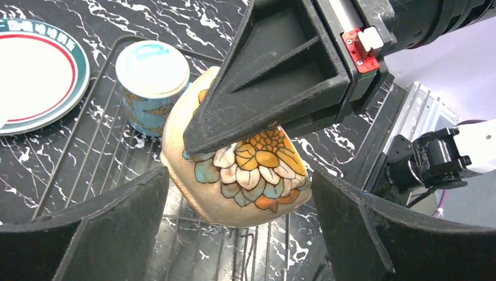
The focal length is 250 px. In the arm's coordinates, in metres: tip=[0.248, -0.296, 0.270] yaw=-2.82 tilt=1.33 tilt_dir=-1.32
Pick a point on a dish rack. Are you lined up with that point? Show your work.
Dish rack: pixel (203, 251)
Where the gripper would land if lowered straight down: (239, 173)
Error right in the image ~ 0.016 m, ignoring height (the point only appears left of the landing spot because of the viewpoint)
Error up in the image ~ -0.033 m
Image right, in the arm's axes = (cos(yaw), sin(yaw)) = (cos(-2.82), sin(-2.82)) = (-0.949, -0.316)
Image up, in the arm's axes = (-sin(yaw), cos(yaw)) = (0.316, -0.949)
Move = error right * image right + error up * image up = 0.016 * (-0.949, -0.316) + (-0.033) * (0.316, -0.949) = (-0.026, 0.026) m
New position = tip + move = (0.248, -0.296) + (-0.026, 0.026) = (0.222, -0.270) m
Distance to move = sqrt((-0.026)**2 + 0.026**2) = 0.037 m
Lined up (within 0.02 m)? 0.037 >= 0.02, so no
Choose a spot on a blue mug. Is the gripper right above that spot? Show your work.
Blue mug: pixel (152, 67)
Where the gripper would land if lowered straight down: (239, 173)
Error right in the image ~ -0.077 m
Error up in the image ~ 0.158 m
Image right, in the arm's axes = (cos(yaw), sin(yaw)) = (cos(-2.82), sin(-2.82)) = (-0.949, -0.316)
Image up, in the arm's axes = (-sin(yaw), cos(yaw)) = (0.316, -0.949)
Move = error right * image right + error up * image up = -0.077 * (-0.949, -0.316) + 0.158 * (0.316, -0.949) = (0.123, -0.126) m
New position = tip + move = (0.248, -0.296) + (0.123, -0.126) = (0.371, -0.422) m
Distance to move = sqrt(0.123**2 + (-0.126)**2) = 0.176 m
Lined up (within 0.02 m)? 0.176 >= 0.02, so no
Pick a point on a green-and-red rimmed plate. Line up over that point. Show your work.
Green-and-red rimmed plate: pixel (44, 58)
Where the gripper would land if lowered straight down: (239, 173)
Error right in the image ~ -0.258 m
Error up in the image ~ 0.241 m
Image right, in the arm's axes = (cos(yaw), sin(yaw)) = (cos(-2.82), sin(-2.82)) = (-0.949, -0.316)
Image up, in the arm's axes = (-sin(yaw), cos(yaw)) = (0.316, -0.949)
Move = error right * image right + error up * image up = -0.258 * (-0.949, -0.316) + 0.241 * (0.316, -0.949) = (0.321, -0.147) m
New position = tip + move = (0.248, -0.296) + (0.321, -0.147) = (0.569, -0.443) m
Distance to move = sqrt(0.321**2 + (-0.147)**2) = 0.353 m
Lined up to begin with (within 0.02 m)? 0.353 >= 0.02, so no
